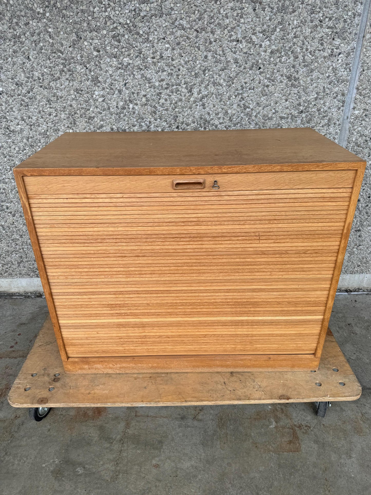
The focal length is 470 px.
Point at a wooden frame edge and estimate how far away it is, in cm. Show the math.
Pixel: (190, 169)
Edge pixels: (17, 171), (360, 166)
Size in the image = √((360 − 17)² + (171 − 166)²) = 343 px
True size ≈ 81.3 cm
Distance from the camera = focal length × true size ÷ size in the image = 470 × 81.3 ÷ 343 = 111.4 cm
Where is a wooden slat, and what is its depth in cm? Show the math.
Pixel: (168, 187)
Edge pixels: (27, 187), (353, 179)
Size in the image = √((353 − 27)² + (187 − 179)²) = 326 px
True size ≈ 78.6 cm
Distance from the camera = focal length × true size ÷ size in the image = 470 × 78.6 ÷ 326 = 113.3 cm
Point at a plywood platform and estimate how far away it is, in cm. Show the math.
Pixel: (176, 384)
Edge pixels: (15, 381), (359, 384)
Size in the image = √((359 − 15)² + (384 − 381)²) = 344 px
True size ≈ 99.7 cm
Distance from the camera = focal length × true size ÷ size in the image = 470 × 99.7 ÷ 344 = 136.2 cm
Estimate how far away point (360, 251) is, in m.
1.851
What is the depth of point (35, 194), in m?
1.142
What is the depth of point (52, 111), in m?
1.579
